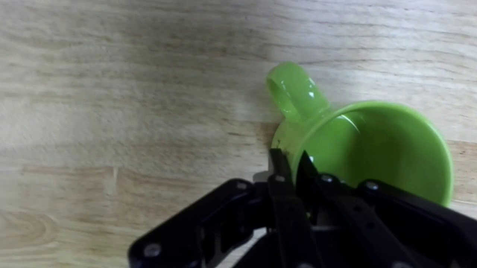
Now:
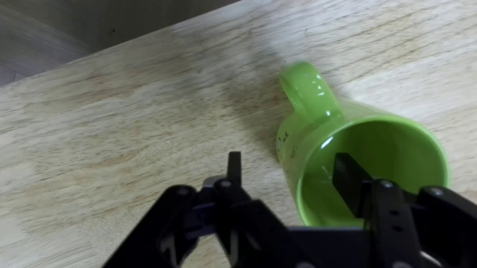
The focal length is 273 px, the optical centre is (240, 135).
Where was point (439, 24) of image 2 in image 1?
[395, 46]
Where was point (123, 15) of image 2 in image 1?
out of view
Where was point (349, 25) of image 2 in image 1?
[316, 11]
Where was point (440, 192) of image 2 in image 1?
on the gripper
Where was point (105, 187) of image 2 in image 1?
[20, 68]
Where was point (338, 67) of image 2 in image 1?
[292, 46]
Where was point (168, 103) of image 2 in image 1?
[121, 11]
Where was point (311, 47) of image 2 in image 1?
[275, 16]
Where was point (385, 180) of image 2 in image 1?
on the gripper
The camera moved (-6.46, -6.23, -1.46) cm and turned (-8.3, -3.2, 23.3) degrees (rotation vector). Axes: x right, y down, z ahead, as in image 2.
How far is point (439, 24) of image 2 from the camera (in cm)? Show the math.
Same point in image 1: (395, 46)
Lens distortion: small
Without the rotation = (395, 46) rotated by (8.3, 3.2, -23.3) degrees = (366, -68)
Disparity in y = -68 − 24 = -92 px
Pixels from centre = -68 − 135 = -203 px
Depth = (focal length × move down − pixels from centre × move ahead) / disparity = (273 × (-6.23) − (-203) × (-1.46)) / (-92) = (-1700.79 − 296.38) / (-92) = -1997.17 / (-92) = 21.7 cm
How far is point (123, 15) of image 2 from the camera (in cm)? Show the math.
Same point in image 1: out of view, so can't triangulate
Depth ≈ 85.0 cm
